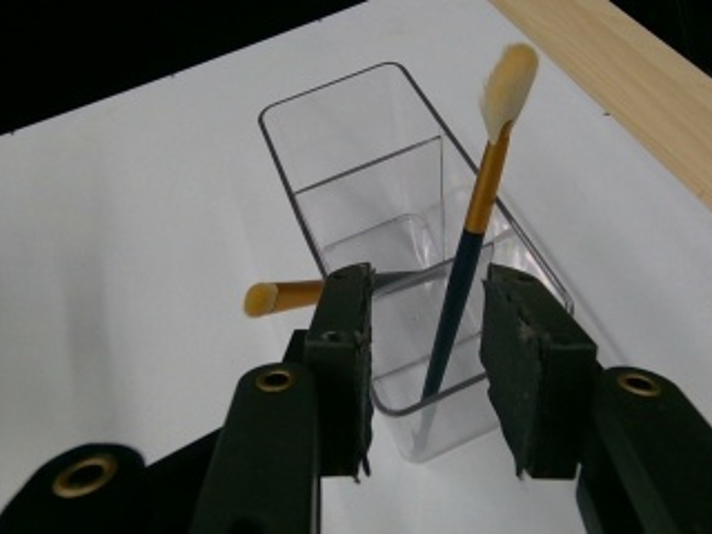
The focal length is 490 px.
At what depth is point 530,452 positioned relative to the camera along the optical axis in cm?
7.6

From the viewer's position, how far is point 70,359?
0.883 feet

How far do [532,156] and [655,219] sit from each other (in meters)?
0.08

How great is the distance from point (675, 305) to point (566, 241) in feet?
0.20

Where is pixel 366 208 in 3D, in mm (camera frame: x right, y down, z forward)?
(4, -24, 197)

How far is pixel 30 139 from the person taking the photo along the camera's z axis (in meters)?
0.37

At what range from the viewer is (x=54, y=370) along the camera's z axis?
10.50 inches

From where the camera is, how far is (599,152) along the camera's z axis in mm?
285

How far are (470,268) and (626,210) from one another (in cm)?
15.4

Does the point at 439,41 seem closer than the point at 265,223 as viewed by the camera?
No

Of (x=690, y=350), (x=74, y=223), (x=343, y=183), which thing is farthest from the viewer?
(x=74, y=223)

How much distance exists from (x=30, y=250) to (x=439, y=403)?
29.2cm

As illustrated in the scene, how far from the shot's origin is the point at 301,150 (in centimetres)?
20.9

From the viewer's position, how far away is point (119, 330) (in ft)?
0.90

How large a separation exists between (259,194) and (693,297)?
0.25m

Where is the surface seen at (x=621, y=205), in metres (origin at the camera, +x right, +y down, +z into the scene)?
(0.149, -0.034, 0.264)

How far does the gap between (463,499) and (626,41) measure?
362mm

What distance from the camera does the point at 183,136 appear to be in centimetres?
34.7

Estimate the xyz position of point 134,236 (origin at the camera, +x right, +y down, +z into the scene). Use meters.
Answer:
(-0.137, -0.019, 0.306)

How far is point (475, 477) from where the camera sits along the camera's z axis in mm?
203

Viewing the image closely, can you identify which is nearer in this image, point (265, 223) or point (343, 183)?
point (343, 183)

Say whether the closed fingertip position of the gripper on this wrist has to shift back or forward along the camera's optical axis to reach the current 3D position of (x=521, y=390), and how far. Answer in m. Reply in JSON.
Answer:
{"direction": "back", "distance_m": 0.034}

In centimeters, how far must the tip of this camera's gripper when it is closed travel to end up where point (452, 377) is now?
12.7

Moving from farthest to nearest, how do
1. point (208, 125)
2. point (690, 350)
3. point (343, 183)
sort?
point (208, 125)
point (690, 350)
point (343, 183)

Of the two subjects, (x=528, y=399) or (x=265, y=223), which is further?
(x=265, y=223)

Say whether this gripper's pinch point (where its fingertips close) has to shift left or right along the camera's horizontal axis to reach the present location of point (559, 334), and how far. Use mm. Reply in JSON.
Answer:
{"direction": "right", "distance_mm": 17}

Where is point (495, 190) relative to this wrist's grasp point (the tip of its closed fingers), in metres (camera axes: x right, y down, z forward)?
(0.029, -0.031, 0.037)
